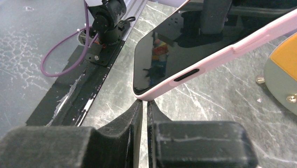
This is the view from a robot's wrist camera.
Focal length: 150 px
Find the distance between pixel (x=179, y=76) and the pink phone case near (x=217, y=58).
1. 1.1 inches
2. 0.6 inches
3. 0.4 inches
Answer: 1
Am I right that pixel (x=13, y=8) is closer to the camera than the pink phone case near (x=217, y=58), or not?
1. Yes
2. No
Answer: 2
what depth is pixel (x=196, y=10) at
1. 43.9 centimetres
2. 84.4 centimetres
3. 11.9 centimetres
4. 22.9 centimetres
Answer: 3
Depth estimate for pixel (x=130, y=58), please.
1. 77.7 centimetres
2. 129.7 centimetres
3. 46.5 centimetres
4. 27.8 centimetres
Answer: 3
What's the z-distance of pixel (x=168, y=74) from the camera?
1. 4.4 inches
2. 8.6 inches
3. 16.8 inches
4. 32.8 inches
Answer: 1
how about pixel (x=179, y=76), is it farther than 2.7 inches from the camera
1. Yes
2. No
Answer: 1
